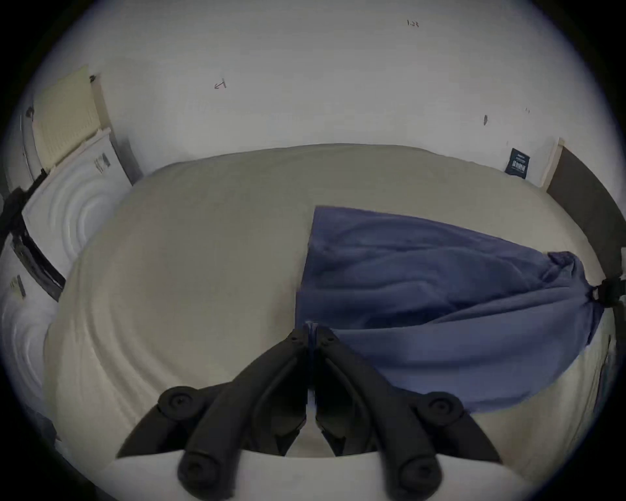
<question>does the point at (415, 205) exceed 0.6 m in distance from the camera</question>
<answer>Nope</answer>
<question>What's the camera depth reading for the point at (224, 130)? Use a full sentence.</question>
<answer>The distance from the camera to the point at (224, 130) comes out to 0.559 m.</answer>
<question>What's nearer the camera in this picture, the point at (267, 309) or the point at (172, 226)? Use a full sentence.</question>
<answer>Of the point at (267, 309) and the point at (172, 226), the camera is closer to the point at (267, 309).</answer>
